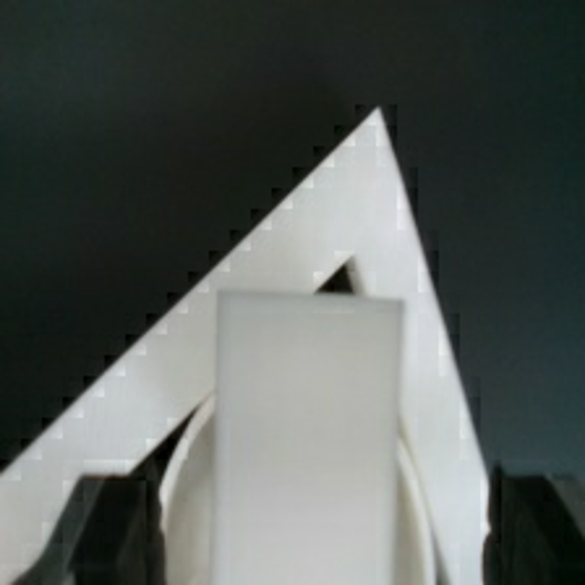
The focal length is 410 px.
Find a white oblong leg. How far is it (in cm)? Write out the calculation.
Location: (309, 419)
Endpoints: (214, 438), (397, 441)
Size in the image = sqrt((397 - 214)**2 + (441 - 438)**2) = 183 px
Physical size ~ 4.5 cm
Depth = focal length * physical size / size in the image = 410 * 4.5 / 183 = 10.1 cm
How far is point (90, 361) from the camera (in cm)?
16.5
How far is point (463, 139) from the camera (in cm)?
16.9
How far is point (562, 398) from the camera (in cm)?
17.5
